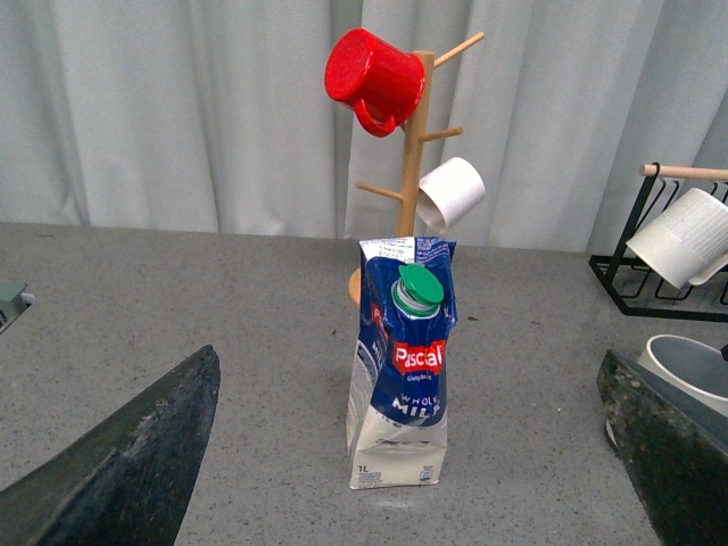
Question: Tell me how much farther the gripper must advance to line up with the red mug. Measure in cm.
Answer: 35.3 cm

Question: How far into the scene is the milk, counting from the camera? Measure in cm.
Answer: 27.3 cm

Question: What side-to-side motion aligns the claw with the red mug? Measure in cm.
Answer: 0.2 cm to the left

Question: Teleop check: in the wrist view, should I jog up or down to line up with the milk, and how far? Measure in cm.
Answer: 11.3 cm down

